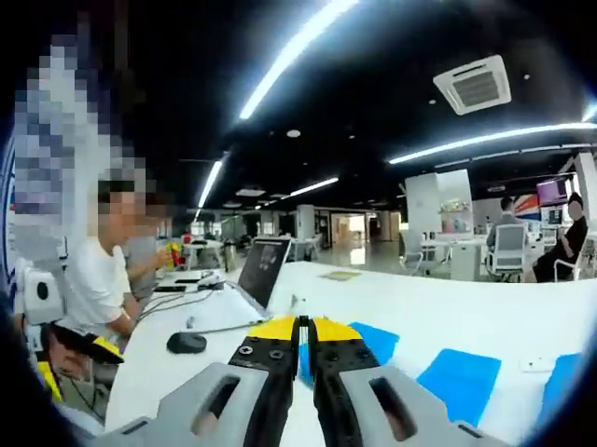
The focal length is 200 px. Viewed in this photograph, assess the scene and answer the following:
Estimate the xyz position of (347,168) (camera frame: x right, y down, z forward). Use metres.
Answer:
(1.000, -1.296, 4.275)

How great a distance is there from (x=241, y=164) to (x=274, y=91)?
89.67 inches

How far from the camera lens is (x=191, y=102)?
1898mm

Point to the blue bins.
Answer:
(457,378)

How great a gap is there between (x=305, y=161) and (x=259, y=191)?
1560 millimetres

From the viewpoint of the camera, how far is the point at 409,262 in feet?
7.89

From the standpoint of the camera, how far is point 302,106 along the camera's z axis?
7.504ft

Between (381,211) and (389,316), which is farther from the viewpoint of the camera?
(381,211)

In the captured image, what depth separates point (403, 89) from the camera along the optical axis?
1.70 meters

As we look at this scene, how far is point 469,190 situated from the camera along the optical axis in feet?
8.81

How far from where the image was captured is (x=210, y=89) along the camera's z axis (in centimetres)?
175.1

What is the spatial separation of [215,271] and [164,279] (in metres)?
0.42

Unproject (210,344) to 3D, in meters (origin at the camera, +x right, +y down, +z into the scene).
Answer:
(-0.216, 0.277, 0.359)

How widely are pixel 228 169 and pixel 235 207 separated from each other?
1131 millimetres

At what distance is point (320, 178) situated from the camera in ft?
15.79

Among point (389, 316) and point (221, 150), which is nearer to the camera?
point (389, 316)

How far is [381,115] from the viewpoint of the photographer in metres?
2.33

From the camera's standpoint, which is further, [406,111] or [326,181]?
[326,181]
